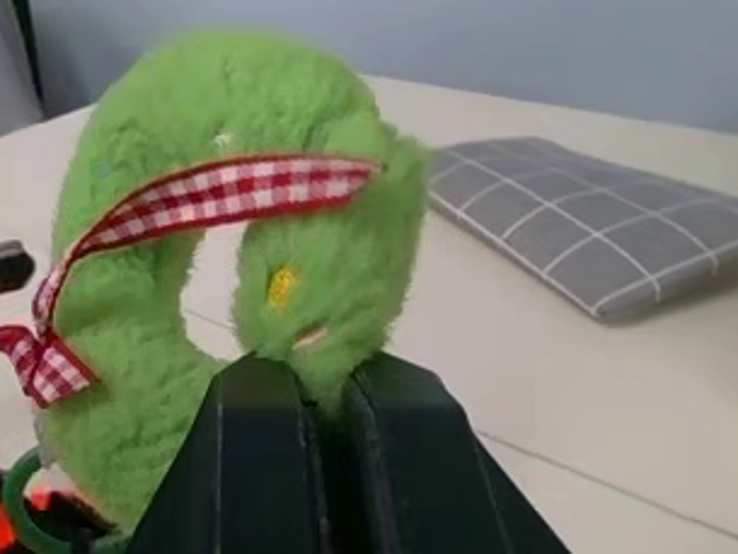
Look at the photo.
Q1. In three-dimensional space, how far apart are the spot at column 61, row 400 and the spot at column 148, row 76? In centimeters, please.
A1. 4.1 cm

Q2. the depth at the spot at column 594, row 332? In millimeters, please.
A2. 459 mm

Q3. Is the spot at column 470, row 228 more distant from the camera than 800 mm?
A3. no

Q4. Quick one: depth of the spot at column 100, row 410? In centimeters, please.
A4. 10.8 cm

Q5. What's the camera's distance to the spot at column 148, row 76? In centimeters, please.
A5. 11.6 cm

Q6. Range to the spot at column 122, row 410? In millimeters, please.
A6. 107 mm

